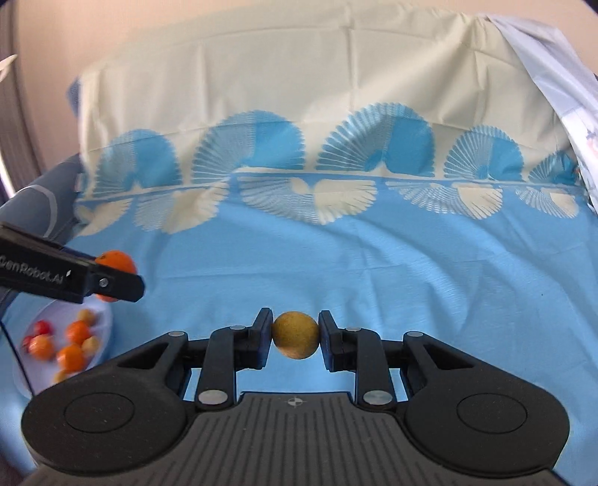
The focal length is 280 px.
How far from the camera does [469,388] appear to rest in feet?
0.176

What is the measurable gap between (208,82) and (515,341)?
0.694 meters

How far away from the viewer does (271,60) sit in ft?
1.580

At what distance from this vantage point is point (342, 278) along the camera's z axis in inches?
14.06

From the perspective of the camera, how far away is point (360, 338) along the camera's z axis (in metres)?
0.092

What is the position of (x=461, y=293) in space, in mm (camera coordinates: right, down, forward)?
(206, 54, 304)

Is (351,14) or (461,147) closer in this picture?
(351,14)

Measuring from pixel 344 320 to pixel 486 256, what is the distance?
248mm

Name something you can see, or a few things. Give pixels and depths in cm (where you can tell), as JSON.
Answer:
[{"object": "white plate", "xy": [102, 318], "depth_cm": 30.7}, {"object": "dark grey cushion", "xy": [40, 202]}, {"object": "small round yellow-brown fruit", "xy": [295, 335], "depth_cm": 11.7}]

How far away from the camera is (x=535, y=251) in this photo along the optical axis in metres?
0.341

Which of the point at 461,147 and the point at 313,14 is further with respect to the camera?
the point at 461,147

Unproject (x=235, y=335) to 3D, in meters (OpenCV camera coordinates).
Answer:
(-0.022, 0.030, 0.095)

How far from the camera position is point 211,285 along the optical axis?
1.215 feet

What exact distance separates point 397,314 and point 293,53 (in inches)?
20.62

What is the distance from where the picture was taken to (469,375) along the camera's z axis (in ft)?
0.194

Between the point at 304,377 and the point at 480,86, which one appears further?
the point at 480,86

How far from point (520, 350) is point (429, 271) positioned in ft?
0.538

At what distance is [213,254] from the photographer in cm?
42.4
